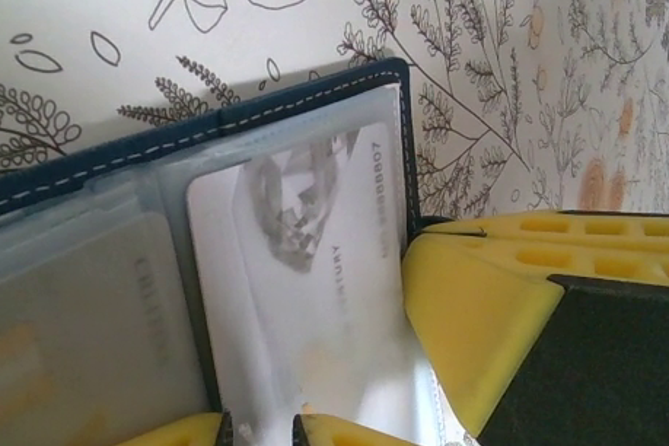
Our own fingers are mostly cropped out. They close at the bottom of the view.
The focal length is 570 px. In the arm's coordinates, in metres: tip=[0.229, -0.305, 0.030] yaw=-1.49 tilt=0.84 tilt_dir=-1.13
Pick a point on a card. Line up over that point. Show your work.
Card: at (292, 303)
Where the gripper would land: (237, 425)
Gap right in the picture ~ 0.014 m
Gap up in the picture ~ 0.018 m
Picture right, in the arm's axes = (cos(yaw), sin(yaw)) = (cos(-1.49), sin(-1.49)) = (0.081, -0.997)
Picture up, in the arm's axes = (-sin(yaw), cos(yaw)) = (0.997, 0.081)
Move = gap right * picture right + gap up * picture up = 0.014 * (0.081, -0.997) + 0.018 * (0.997, 0.081) = (0.019, -0.013) m
Goal = tip + move = (0.229, -0.305) + (0.019, -0.013) = (0.248, -0.318) m
Distance to move = sqrt(0.019**2 + (-0.013)**2) = 0.023 m
Lined up before moving (within 0.02 m)? 0.023 >= 0.02, so no
